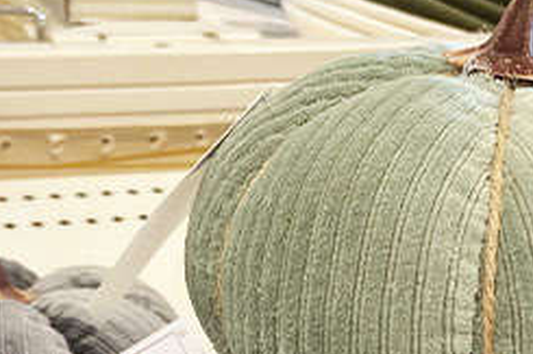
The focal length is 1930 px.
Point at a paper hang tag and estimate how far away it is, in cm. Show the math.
Pixel: (157, 231)
Edges: (90, 318), (268, 92)
Size in the image = sqrt((268 - 90)**2 + (318 - 92)**2) = 288 px
Real size ~ 8.2 cm
Distance from the camera = focal length * real size / size in the image = 1930 * 8.2 / 288 = 55.0 cm
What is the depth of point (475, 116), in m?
0.48
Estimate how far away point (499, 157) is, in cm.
47.5
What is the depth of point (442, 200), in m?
0.47
